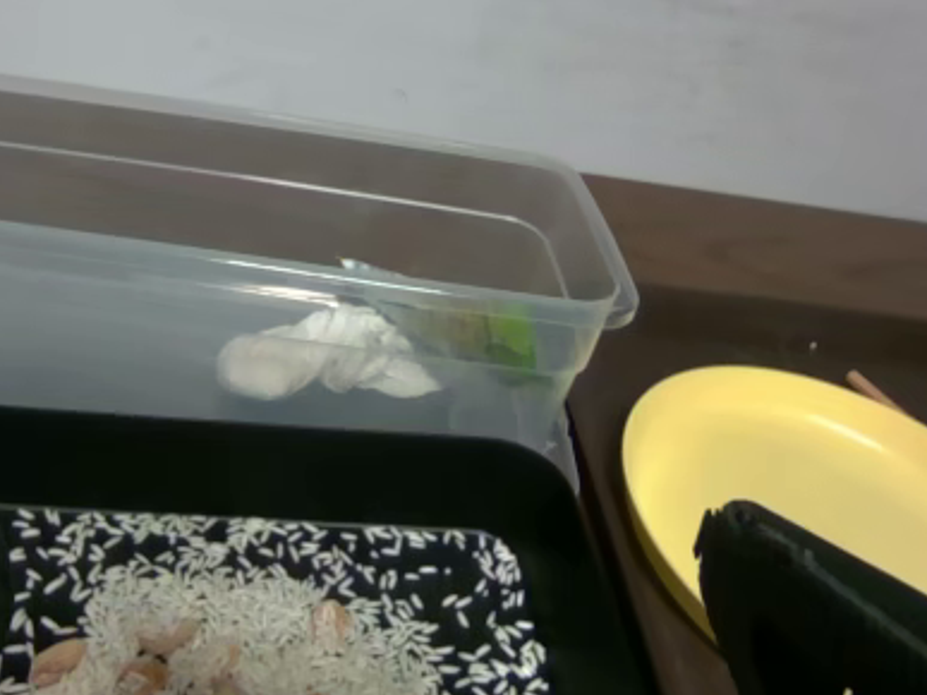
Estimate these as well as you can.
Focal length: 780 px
What's the forward offset of the pale-yellow plate at pixel (767, 437) from the fingertips along the tool axis?
=> roughly 220 mm
Determine the left-right offset of the pale-yellow plate at pixel (767, 437) from the fingertips.
=> 195 mm to the right
